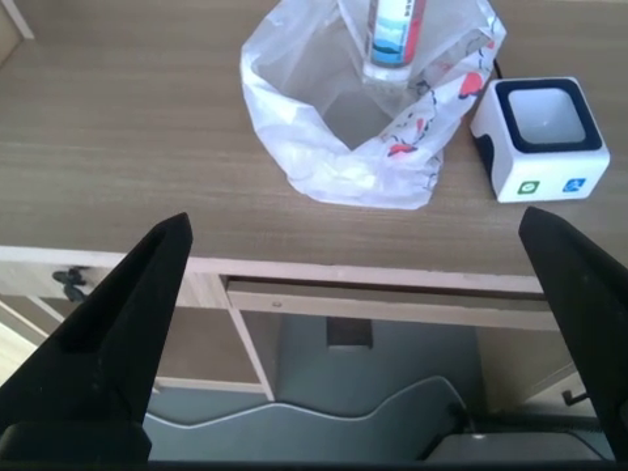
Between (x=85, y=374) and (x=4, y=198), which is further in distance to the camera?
(x=4, y=198)

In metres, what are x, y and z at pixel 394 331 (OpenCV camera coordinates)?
(0.205, 0.246, 1.088)

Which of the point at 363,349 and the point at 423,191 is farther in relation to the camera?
the point at 363,349

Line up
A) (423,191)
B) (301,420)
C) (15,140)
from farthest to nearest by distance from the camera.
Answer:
1. (301,420)
2. (15,140)
3. (423,191)

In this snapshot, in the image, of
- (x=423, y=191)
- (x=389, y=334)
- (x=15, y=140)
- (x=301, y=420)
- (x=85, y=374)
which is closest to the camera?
(x=85, y=374)

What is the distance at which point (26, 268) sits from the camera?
0.460m

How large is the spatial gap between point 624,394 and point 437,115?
0.365 meters

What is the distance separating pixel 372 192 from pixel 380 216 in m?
0.037

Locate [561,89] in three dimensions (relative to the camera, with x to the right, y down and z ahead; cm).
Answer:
(24.5, -14.4, 42.6)

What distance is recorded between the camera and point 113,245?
1.298 ft

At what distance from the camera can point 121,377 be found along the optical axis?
8.7 cm

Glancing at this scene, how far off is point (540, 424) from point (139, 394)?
3.444 feet

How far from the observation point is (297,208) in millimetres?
420

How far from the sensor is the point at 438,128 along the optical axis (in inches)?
16.26

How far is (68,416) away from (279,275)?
1.056ft

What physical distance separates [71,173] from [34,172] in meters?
0.039

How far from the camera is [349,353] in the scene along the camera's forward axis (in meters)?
1.048

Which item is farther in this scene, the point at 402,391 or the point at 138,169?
the point at 402,391

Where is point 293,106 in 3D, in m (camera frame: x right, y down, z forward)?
(-0.018, -0.116, 0.394)

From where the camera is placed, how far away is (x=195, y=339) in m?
0.949

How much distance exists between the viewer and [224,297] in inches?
19.49

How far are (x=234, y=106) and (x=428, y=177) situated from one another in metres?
0.239

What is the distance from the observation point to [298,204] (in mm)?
423
